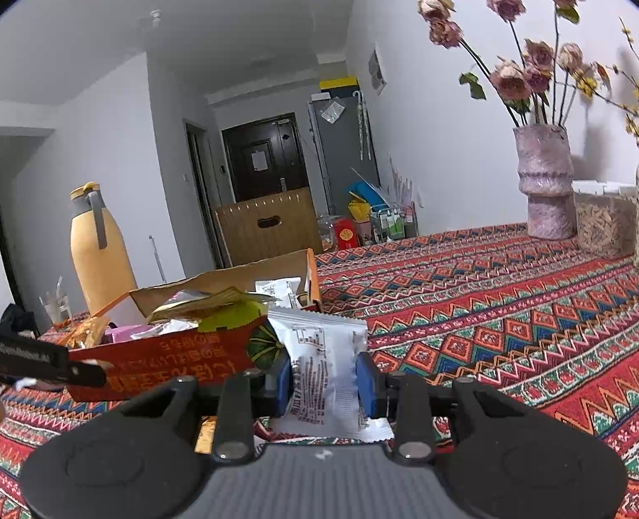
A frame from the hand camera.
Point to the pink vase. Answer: x=545, y=184
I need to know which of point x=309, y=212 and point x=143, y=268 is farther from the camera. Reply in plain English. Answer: Point x=143, y=268 sits farther back.
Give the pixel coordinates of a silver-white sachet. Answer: x=324, y=360
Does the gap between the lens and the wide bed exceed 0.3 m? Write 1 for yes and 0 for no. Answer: The camera can't see the wide bed from here.
